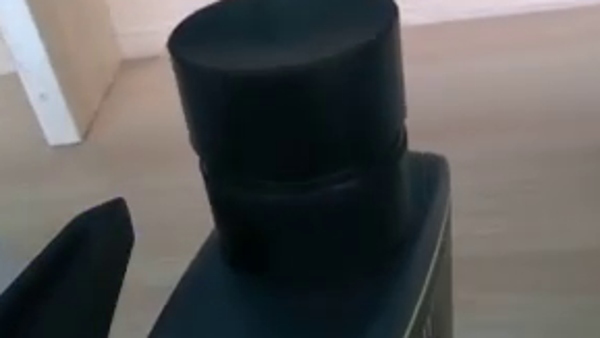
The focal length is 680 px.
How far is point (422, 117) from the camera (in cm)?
31.7
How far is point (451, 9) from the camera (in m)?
0.384
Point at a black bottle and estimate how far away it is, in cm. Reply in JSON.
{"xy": [304, 330], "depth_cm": 9.5}
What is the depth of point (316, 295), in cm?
9.9
